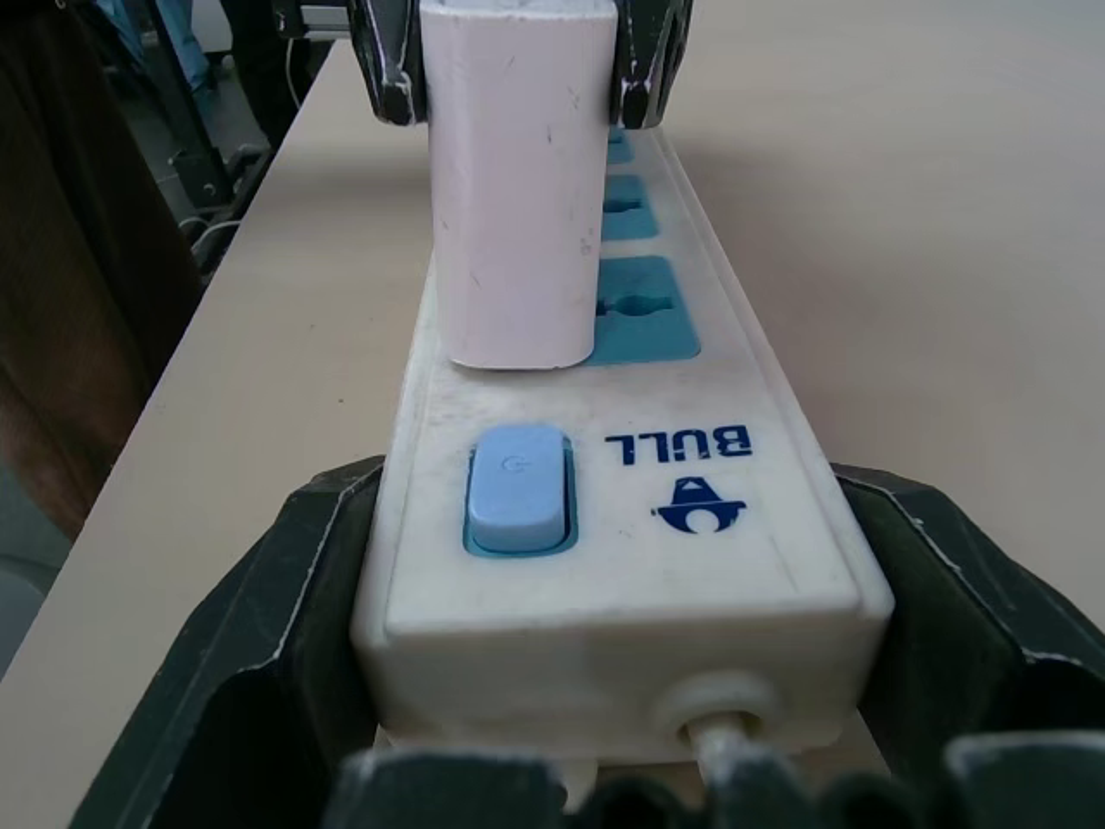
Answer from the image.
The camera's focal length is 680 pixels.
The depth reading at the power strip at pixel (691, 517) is 77 millimeters.
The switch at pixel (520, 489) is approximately 11 millimeters in width.
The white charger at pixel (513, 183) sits 86 millimeters from the camera.
